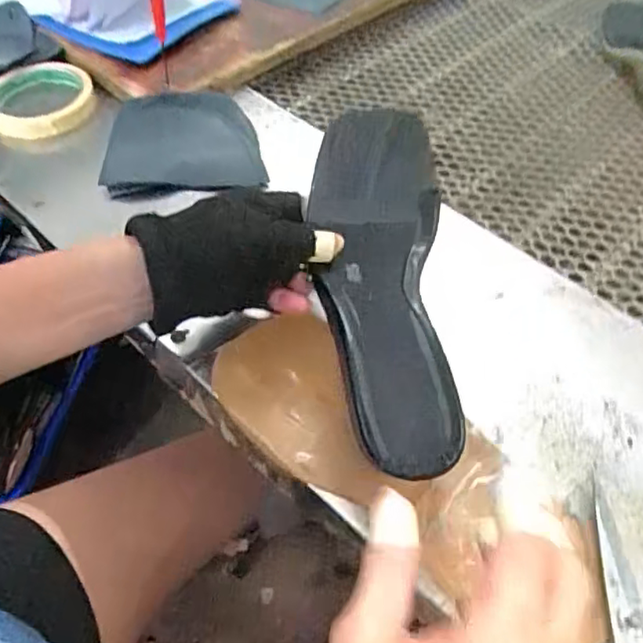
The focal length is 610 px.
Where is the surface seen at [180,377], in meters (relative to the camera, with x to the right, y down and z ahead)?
(-0.093, 0.037, 0.407)

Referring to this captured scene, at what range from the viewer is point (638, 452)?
0.350 metres

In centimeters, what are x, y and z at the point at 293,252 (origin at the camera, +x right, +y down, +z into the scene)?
(-1.6, -3.9, 34.9)

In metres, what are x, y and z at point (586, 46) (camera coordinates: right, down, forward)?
(0.289, -0.300, 0.671)

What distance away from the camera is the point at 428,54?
67.0 centimetres

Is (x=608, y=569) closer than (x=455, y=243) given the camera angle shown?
Yes

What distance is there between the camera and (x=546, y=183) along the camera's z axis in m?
0.531

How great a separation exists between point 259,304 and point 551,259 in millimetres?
234

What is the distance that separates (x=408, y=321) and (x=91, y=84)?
1.324ft

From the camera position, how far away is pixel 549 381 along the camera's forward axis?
0.376m

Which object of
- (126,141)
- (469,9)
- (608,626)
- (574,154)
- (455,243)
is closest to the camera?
(608,626)

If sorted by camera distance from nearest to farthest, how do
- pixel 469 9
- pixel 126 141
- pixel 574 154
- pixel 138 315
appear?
1. pixel 138 315
2. pixel 126 141
3. pixel 574 154
4. pixel 469 9

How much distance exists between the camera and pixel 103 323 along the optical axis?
34.2 cm

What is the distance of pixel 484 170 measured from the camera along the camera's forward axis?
541 millimetres

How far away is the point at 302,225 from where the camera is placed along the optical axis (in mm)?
370

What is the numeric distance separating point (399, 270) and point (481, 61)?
41.0cm

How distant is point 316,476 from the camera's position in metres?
0.340

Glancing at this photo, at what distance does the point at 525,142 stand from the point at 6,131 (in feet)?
1.524

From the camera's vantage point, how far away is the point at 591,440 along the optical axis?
13.90 inches

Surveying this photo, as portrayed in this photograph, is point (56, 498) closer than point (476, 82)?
Yes

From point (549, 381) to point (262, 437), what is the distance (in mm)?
177

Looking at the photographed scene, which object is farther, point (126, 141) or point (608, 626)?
point (126, 141)

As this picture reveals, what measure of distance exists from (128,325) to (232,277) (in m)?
0.066
